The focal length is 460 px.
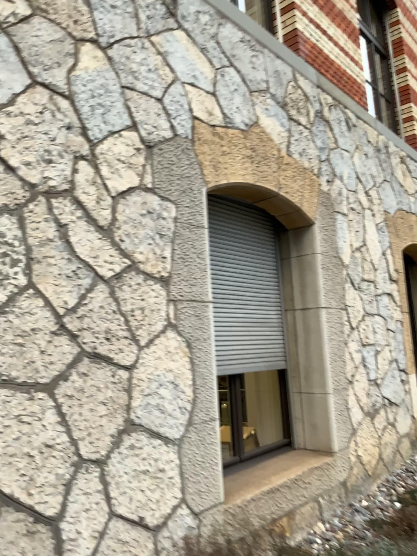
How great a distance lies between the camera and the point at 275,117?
3658 mm

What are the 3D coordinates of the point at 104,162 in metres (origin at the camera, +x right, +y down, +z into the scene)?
(-0.51, -0.54, 2.28)

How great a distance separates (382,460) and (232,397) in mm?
1847

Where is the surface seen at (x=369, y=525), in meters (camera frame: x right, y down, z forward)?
(0.71, 1.11, 2.03)

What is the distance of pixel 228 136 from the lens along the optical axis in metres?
3.09

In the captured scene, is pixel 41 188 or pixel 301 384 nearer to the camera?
pixel 41 188

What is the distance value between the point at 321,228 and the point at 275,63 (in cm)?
139

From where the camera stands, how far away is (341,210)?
4.32 metres

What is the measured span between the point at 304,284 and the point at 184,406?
5.77 feet

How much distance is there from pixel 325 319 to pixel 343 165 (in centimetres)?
162

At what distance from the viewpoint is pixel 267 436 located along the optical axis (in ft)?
12.0

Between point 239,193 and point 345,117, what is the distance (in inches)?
82.9

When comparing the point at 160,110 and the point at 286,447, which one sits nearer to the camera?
the point at 160,110

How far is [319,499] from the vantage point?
10.5 ft

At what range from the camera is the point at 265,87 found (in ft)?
11.7

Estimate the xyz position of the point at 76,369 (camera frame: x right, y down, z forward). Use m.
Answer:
(-0.57, 0.42, 2.00)

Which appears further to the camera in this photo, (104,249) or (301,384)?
(301,384)

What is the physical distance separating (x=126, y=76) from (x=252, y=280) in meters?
1.81

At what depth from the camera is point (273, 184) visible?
3422mm

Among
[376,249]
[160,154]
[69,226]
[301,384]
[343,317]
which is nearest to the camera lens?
[69,226]

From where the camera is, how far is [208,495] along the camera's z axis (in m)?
2.49

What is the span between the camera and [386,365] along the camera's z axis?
14.9 ft

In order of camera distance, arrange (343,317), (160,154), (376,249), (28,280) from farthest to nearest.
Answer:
(376,249)
(343,317)
(160,154)
(28,280)
